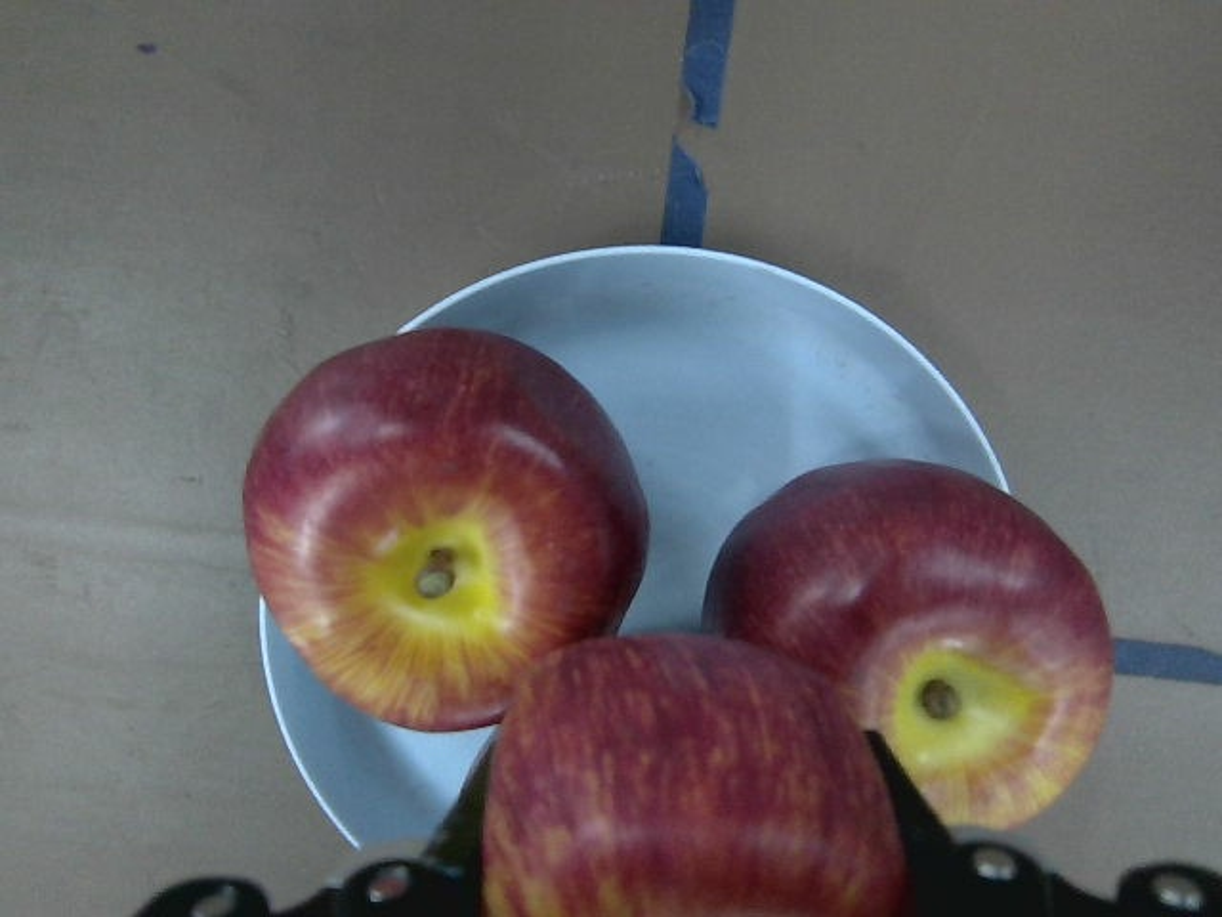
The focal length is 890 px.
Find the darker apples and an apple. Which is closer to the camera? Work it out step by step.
Darker apples: at (443, 524), depth ≈ 15.3 cm
Apple: at (688, 784), depth ≈ 11.0 cm
Compare the depths: 11.0 < 15.3
Closer: apple
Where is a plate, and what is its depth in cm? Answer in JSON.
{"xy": [764, 383], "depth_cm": 21.3}
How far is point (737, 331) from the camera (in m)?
0.21
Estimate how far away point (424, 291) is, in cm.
21.3
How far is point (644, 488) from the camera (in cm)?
22.3
